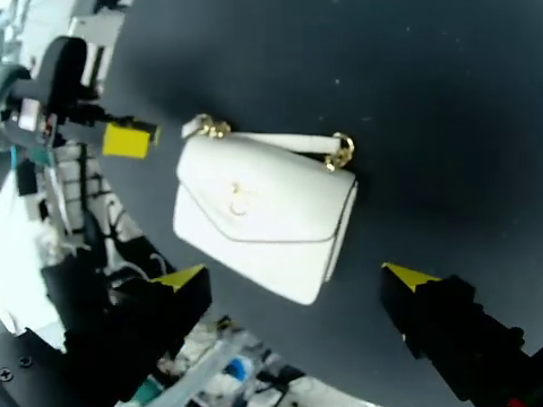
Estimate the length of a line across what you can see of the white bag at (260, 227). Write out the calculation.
Actual size: about 16.1 cm
Endpoints: (253, 281), (273, 135)
Size in the image = sqrt((273 - 253)^2 + (281 - 135)^2) = 147 px
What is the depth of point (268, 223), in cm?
22.0
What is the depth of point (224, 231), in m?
0.238
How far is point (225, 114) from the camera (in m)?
0.296
